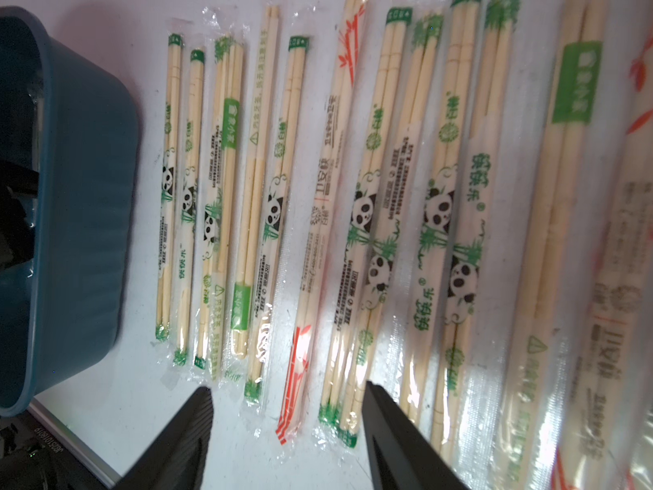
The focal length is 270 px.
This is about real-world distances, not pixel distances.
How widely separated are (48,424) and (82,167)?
0.280 meters

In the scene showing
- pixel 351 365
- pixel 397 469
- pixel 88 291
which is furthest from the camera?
pixel 88 291

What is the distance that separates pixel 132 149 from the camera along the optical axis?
187mm

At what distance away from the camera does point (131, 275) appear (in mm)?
207

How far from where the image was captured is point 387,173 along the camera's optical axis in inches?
5.61

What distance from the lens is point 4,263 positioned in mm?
133

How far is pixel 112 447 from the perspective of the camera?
0.226 metres

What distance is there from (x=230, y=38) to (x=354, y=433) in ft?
0.753

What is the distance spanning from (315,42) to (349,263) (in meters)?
0.114

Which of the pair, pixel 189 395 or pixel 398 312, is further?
pixel 189 395

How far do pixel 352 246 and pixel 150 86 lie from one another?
0.188 m

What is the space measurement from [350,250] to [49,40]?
197 millimetres

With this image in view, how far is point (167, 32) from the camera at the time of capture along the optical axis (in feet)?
0.603

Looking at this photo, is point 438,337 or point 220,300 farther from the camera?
point 220,300

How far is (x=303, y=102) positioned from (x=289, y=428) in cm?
17.7

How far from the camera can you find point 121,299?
8.35 inches

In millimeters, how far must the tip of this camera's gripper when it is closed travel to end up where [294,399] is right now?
73

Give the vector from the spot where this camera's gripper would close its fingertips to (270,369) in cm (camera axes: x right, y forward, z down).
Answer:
(-2.5, 7.4, 2.2)

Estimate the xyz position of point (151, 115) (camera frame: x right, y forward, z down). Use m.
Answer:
(-0.132, 0.192, -0.091)

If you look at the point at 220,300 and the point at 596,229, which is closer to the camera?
the point at 596,229

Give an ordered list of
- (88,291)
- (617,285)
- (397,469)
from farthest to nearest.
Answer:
(88,291), (617,285), (397,469)

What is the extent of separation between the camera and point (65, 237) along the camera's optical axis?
0.149 m

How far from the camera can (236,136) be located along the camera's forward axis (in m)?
0.169

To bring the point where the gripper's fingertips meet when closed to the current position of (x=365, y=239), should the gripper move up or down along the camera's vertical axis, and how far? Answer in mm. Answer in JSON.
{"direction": "up", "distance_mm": 53}

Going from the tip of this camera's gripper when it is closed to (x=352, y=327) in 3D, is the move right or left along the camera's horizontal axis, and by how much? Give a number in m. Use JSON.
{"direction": "right", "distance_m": 0.024}

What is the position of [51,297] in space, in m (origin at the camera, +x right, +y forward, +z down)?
(-0.167, 0.148, 0.030)

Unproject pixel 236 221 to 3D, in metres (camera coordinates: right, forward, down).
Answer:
(-0.059, 0.173, -0.014)
